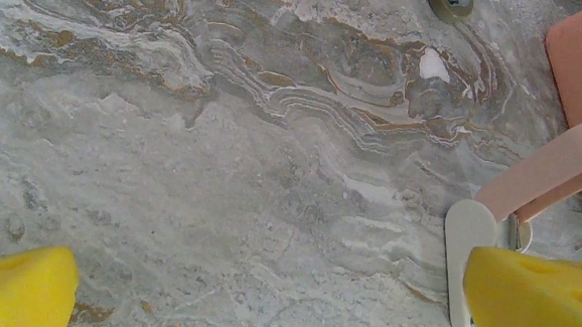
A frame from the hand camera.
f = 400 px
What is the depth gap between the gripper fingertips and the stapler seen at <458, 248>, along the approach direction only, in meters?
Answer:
0.072 meters
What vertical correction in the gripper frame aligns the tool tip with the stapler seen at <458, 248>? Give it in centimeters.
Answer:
6.1 centimeters down
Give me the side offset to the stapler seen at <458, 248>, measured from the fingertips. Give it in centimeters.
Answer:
8.9 centimeters right
